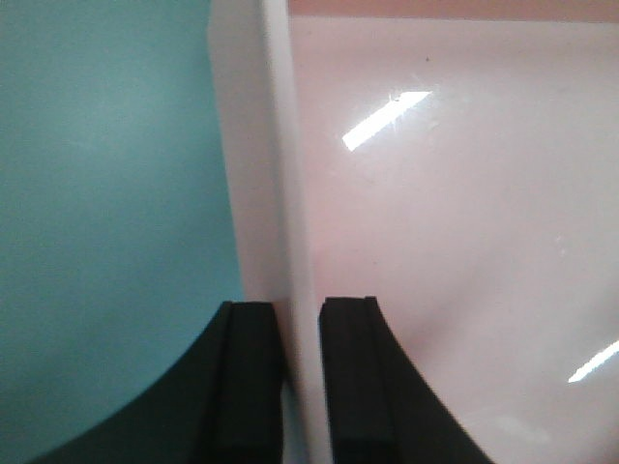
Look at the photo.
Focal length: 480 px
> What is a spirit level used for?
It is used to check whether a surface is perfectly horizontal or vertical.
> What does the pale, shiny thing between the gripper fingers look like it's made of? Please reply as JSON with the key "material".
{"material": "plastic"}
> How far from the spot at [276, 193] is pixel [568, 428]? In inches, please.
7.7 inches
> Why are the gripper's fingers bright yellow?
They're black, not yellow.
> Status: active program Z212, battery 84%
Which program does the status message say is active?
The active program is Z212.
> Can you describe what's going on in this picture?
Two black gripper fingers sit on either side of a pale pinkish edge that runs down the view. To the left is a plain teal surface, and to the right is a glossy pale pink surface with bright streaks of reflected light.
